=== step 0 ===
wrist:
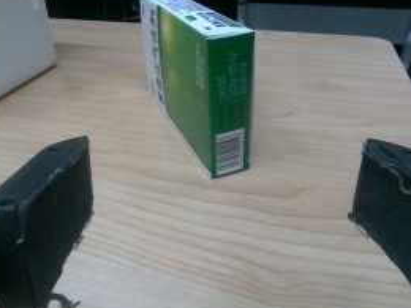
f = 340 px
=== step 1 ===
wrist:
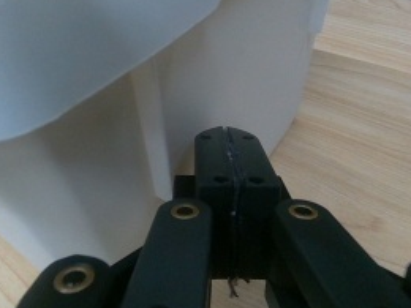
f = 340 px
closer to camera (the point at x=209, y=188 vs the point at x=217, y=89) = the point at x=209, y=188
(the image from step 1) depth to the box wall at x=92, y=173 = 77 millimetres
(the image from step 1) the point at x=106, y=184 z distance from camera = 82 millimetres
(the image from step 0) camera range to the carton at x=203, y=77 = 194 millimetres
